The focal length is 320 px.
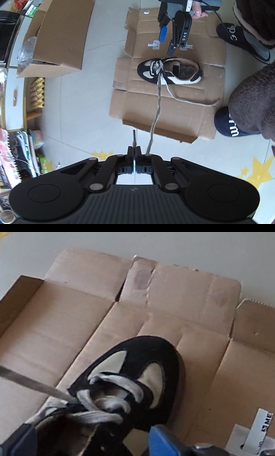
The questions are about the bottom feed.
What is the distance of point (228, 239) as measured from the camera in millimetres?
449

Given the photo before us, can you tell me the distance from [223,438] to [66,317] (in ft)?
0.805

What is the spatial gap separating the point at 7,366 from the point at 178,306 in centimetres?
22.5

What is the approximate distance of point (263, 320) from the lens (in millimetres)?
297

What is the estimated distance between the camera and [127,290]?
404mm

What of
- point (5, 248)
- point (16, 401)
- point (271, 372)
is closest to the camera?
point (271, 372)

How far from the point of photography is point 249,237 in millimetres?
446

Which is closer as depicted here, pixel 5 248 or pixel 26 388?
pixel 26 388

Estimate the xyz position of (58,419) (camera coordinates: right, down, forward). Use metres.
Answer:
(-0.061, 0.059, 0.239)

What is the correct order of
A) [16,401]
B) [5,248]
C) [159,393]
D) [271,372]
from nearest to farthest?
[159,393] → [271,372] → [16,401] → [5,248]

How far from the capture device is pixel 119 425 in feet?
0.766

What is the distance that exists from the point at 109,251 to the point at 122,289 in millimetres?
102

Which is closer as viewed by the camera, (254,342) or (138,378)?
(138,378)

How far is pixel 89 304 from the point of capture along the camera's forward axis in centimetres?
41.4

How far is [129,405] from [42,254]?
1.198ft

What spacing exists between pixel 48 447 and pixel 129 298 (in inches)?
8.63

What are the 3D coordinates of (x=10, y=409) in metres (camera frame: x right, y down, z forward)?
(-0.146, 0.076, 0.344)

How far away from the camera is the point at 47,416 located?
0.228m

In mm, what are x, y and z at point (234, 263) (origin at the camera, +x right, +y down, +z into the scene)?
(136, -111, 419)

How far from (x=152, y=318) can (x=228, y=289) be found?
97 millimetres

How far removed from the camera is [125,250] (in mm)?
474

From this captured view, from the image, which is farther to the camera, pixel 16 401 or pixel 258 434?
pixel 16 401

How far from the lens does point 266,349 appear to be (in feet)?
1.061
